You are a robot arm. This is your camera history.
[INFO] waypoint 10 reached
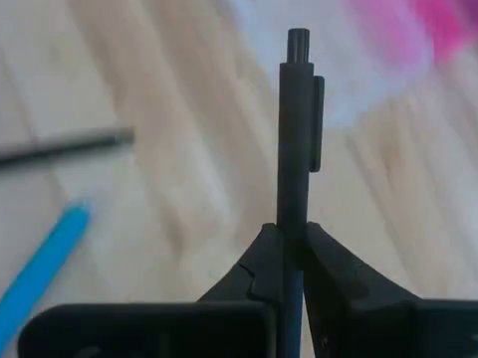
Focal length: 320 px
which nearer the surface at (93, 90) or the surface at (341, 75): the surface at (93, 90)
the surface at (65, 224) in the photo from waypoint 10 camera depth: 174 millimetres
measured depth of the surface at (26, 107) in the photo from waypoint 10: 190 millimetres
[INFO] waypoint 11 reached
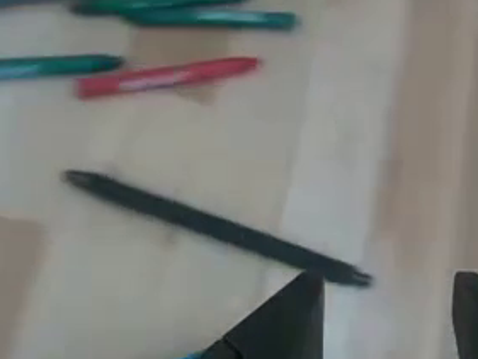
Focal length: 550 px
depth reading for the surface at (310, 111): 281 millimetres
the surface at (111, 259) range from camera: 250 millimetres
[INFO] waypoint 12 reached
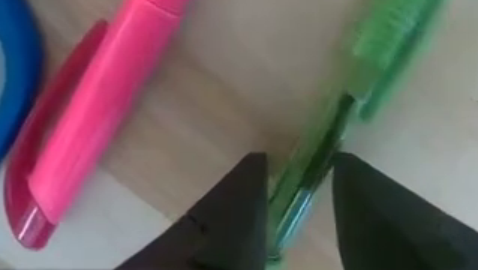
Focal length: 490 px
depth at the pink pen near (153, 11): 93 millimetres
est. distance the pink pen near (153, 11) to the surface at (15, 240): 70 millimetres
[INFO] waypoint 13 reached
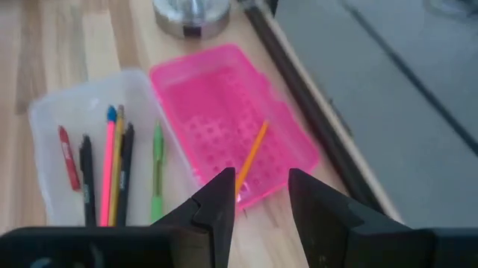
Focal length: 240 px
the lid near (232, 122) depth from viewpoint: 322 millimetres
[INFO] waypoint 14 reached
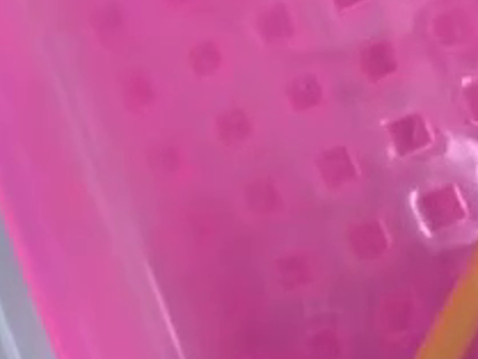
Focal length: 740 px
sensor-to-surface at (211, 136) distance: 168 millimetres
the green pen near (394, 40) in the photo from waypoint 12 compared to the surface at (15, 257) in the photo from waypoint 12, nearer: the green pen near (394, 40) in the photo from waypoint 12
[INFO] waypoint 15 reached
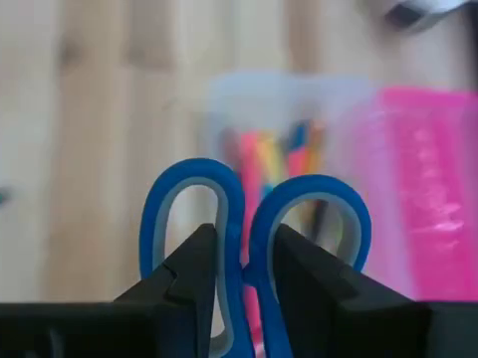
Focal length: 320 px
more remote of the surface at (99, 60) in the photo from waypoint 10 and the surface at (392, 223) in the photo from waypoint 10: the surface at (392, 223) in the photo from waypoint 10
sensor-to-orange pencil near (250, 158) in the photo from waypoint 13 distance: 298 millimetres
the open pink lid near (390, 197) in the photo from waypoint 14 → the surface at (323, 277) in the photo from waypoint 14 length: 22 millimetres
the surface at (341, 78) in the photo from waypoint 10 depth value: 263 millimetres
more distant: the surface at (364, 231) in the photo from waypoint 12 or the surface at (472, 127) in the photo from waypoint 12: the surface at (472, 127) in the photo from waypoint 12
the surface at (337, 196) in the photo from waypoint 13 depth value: 77 millimetres
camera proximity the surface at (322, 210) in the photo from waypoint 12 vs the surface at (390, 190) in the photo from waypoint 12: the surface at (390, 190) in the photo from waypoint 12
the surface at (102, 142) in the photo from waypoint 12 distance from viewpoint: 105 millimetres
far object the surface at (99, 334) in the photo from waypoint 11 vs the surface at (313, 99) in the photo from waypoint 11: the surface at (313, 99) in the photo from waypoint 11
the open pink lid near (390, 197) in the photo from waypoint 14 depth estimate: 155 millimetres
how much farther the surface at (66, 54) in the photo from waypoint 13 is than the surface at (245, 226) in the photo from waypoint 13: 91 millimetres
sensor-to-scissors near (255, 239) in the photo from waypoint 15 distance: 100 millimetres
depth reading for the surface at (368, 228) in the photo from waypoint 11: 266 millimetres
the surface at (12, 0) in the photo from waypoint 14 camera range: 172 millimetres
